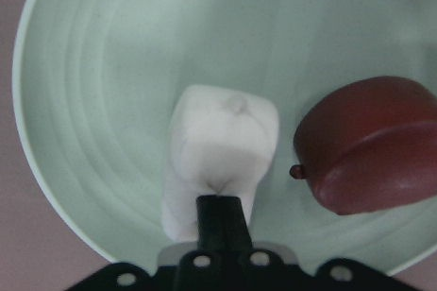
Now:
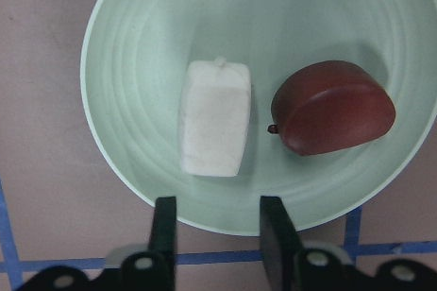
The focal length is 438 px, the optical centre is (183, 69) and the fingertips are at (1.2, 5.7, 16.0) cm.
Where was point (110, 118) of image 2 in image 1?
[63, 145]
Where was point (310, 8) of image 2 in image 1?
[364, 0]
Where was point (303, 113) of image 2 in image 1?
[347, 161]
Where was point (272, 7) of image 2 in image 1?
out of view
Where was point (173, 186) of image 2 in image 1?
[158, 240]
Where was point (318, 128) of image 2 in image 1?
[367, 181]
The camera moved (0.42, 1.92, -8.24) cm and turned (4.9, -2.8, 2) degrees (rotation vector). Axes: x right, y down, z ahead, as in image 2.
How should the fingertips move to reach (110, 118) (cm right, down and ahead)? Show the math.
Match in image 1: (63, 145)
Lens distortion: small
Without the rotation = (63, 145) rotated by (-4.9, 2.8, -2) degrees = (87, 187)
Parallax in y = 187 − 118 = 69 px
Pixels from centre = 187 − 69 = 118 px
Depth = (focal length × move down − pixels from centre × move ahead) / parallax = (438 × 1.92 − 118 × (-8.24)) / 69 = (840.96 − (-972.32)) / 69 = 1813.28 / 69 = 26.3 cm
Right of the camera = (x − centre x) × depth / focal length = (110 − 183) × 26.3 / 438 = -4.4 cm
Down from the camera = (y − centre y) × depth / focal length = (118 − 69) × 26.3 / 438 = 2.9 cm
From the fingertips = (right, down, depth) − fingertips = (-4.4, 2.9, 26.3) − (1.2, 5.7, 16.0) = (-5.6, -2.8, 10.3) cm
Would the fingertips close on that exact spot? no
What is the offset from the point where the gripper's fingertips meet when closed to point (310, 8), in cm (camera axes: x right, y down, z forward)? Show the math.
Match in image 1: (364, 0)
Lens distortion: small
Without the rotation = (364, 0) rotated by (-4.9, 2.8, -2) degrees = (386, 30)
Parallax in x = 386 − 310 = 76 px
Pixels from centre = 386 − 183 = 203 px
Depth = (focal length × move right − pixels from centre × move ahead) / parallax = (438 × 0.42 − 203 × (-8.24)) / 76 = (183.96 − (-1672.72)) / 76 = 1856.68 / 76 = 24.4 cm
Right of the camera = (x − centre x) × depth / focal length = (310 − 183) × 24.4 / 438 = 7.1 cm
Down from the camera = (y − centre y) × depth / focal length = (8 − 69) × 24.4 / 438 = -3.4 cm
From the fingertips = (right, down, depth) − fingertips = (7.1, -3.4, 24.4) − (1.2, 5.7, 16.0) = (5.9, -9.1, 8.4) cm
Would the fingertips close on that exact spot? no
